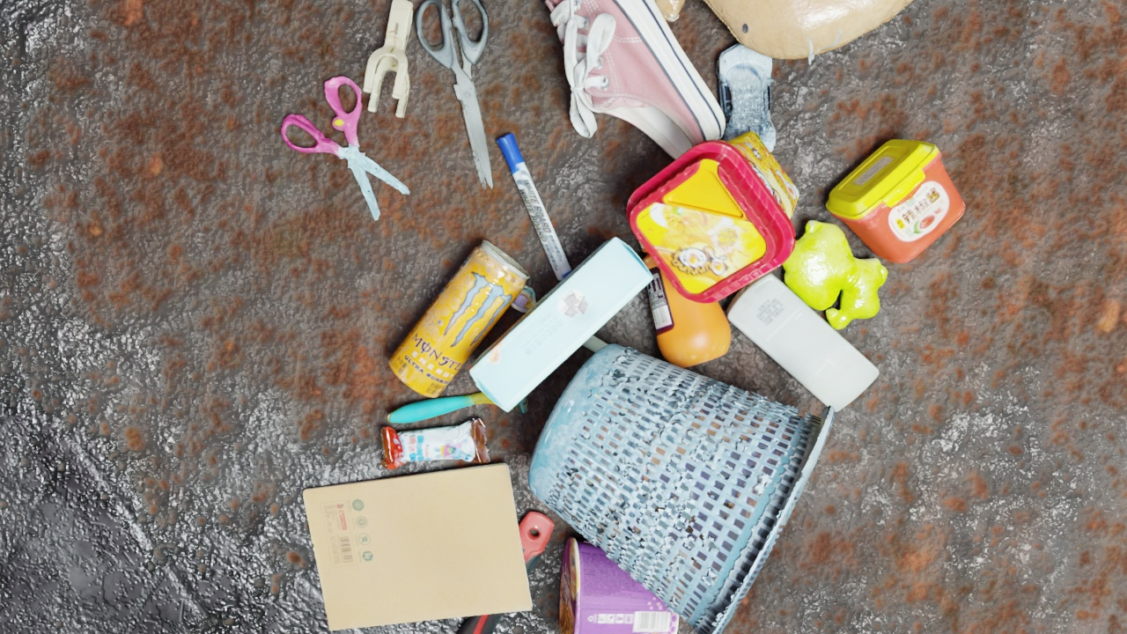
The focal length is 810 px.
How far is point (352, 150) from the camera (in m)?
0.740
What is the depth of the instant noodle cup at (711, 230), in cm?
68.0
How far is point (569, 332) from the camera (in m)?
0.751
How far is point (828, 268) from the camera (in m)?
0.725
